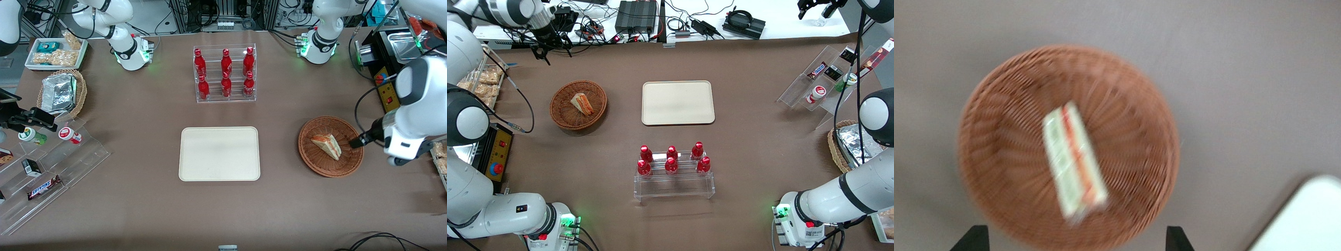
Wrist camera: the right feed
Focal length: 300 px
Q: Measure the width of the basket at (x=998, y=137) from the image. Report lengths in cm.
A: About 28.9 centimetres.
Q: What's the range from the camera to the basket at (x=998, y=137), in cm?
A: About 43.6 centimetres.
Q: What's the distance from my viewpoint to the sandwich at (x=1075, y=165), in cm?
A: About 35.0 centimetres.
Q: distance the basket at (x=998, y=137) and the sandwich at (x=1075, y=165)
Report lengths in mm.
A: About 150 millimetres.
